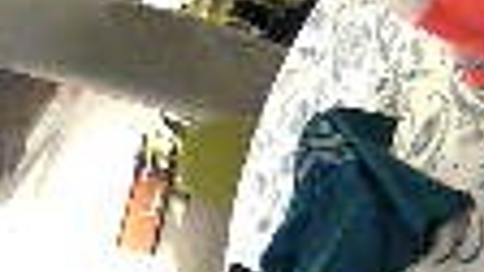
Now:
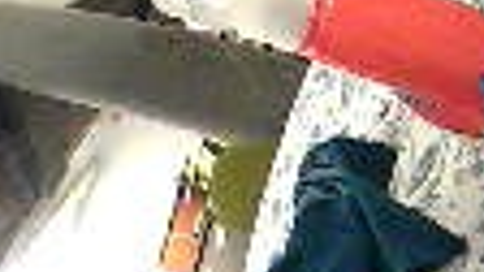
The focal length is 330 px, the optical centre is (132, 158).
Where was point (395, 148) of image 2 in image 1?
[394, 118]
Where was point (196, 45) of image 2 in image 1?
[165, 21]
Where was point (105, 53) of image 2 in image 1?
[74, 28]
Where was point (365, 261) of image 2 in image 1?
[375, 219]
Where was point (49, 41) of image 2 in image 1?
[16, 14]
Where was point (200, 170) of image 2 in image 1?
[158, 148]
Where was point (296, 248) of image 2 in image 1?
[304, 211]
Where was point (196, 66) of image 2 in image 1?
[166, 43]
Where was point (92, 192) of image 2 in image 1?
[49, 170]
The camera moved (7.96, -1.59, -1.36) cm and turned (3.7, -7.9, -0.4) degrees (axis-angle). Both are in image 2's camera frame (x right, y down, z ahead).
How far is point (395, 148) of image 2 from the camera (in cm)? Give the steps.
Match in image 1: (394, 118)
Lens distortion: too large to triangulate
Depth ~ 32.5 cm
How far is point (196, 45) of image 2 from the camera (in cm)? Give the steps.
Match in image 1: (165, 21)
Lens distortion: too large to triangulate
Depth ~ 180.8 cm
